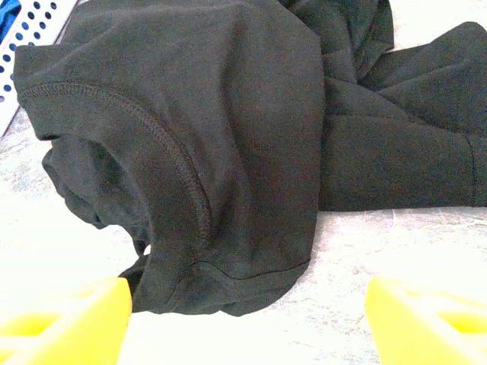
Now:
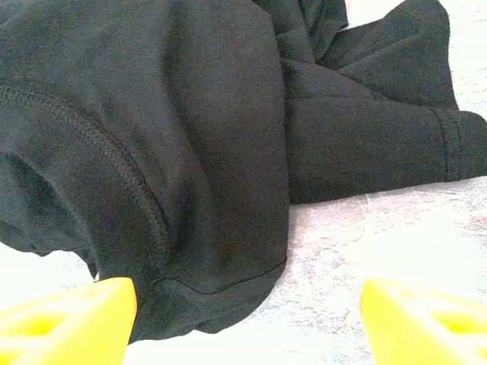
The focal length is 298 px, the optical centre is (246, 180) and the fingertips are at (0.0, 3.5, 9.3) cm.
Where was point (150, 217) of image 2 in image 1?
[197, 205]
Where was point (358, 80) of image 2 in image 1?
[396, 102]
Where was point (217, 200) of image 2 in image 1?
[254, 198]
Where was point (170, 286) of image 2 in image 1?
[205, 269]
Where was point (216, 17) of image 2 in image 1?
[271, 38]
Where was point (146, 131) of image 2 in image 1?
[202, 133]
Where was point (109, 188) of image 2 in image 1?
[167, 177]
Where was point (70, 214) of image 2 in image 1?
[133, 195]
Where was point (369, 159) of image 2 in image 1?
[398, 177]
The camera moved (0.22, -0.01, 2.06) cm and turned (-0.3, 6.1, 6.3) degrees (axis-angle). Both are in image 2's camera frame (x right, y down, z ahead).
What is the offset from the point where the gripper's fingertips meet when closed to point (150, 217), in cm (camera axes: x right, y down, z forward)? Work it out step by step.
Match in image 1: (197, 205)
Lens distortion: small
With the camera's turn undone = (197, 205) rotated by (0.3, -6.1, -6.3) degrees = (167, 211)
Parallax in x = 167 - 150 = 17 px
Pixels from centre = 167 - 246 = -79 px
Depth = (focal length * move right - pixels from centre * move ahead) / parallax = (298 * 0.22 - (-79) * 2.06) / 17 = (65.56 - (-162.74)) / 17 = 228.3 / 17 = 13.4 cm
Right of the camera = (x - centre x) * depth / focal length = (150 - 246) * 13.4 / 298 = -4.3 cm
Down from the camera = (y - centre y) * depth / focal length = (217 - 180) * 13.4 / 298 = 1.7 cm
Offset = (right, down, depth) - fingertips = (-4.3, 1.7, 13.4) - (0.0, 3.5, 9.3) = (-4.3, -1.8, 4.1) cm
Between the fingers? no
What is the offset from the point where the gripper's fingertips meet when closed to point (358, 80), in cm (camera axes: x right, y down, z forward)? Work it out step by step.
Match in image 1: (396, 102)
Lens distortion: small
With the camera's turn undone = (396, 102) rotated by (0.3, -6.1, -6.3) degrees = (349, 90)
Parallax in y = 90 - 80 = 10 px
Pixels from centre = 90 - 180 = -90 px
Depth = (focal length * move down - pixels from centre * move ahead) / parallax = (298 * (-0.01) - (-90) * 2.06) / 10 = (-2.98 - (-185.4)) / 10 = 182.42 / 10 = 18.2 cm
Right of the camera = (x - centre x) * depth / focal length = (358 - 246) * 18.2 / 298 = 6.8 cm
Down from the camera = (y - centre y) * depth / focal length = (80 - 180) * 18.2 / 298 = -6.1 cm
Offset = (right, down, depth) - fingertips = (6.8, -6.1, 18.2) - (0.0, 3.5, 9.3) = (6.8, -9.6, 8.9) cm
Between the fingers? no
